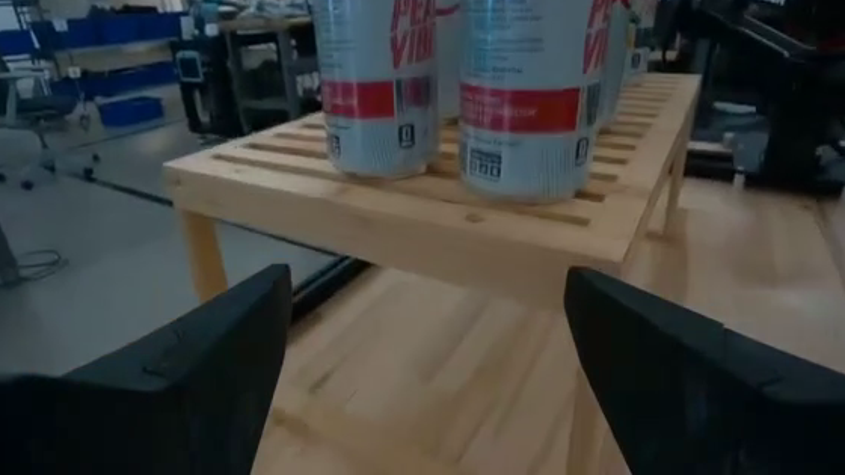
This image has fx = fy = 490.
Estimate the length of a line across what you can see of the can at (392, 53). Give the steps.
Real size ~ 5.2 cm
Edge pixels: (319, 56), (434, 52)
Apparent size = sqrt((434 - 319)**2 + (56 - 52)**2) = 115 px
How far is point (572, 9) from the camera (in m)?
0.17
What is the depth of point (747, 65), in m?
0.66
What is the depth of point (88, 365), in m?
0.06
